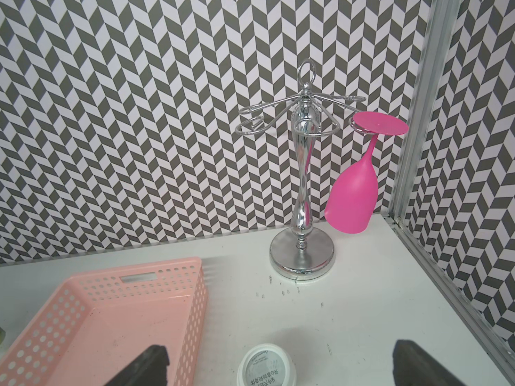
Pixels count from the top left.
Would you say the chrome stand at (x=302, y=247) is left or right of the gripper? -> Right.
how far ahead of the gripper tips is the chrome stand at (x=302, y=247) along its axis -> 37.1 cm.
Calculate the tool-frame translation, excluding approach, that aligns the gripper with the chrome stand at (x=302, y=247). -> Right: 7.8 cm, then down: 19.7 cm.
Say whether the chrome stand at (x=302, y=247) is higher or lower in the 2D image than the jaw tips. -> Higher.
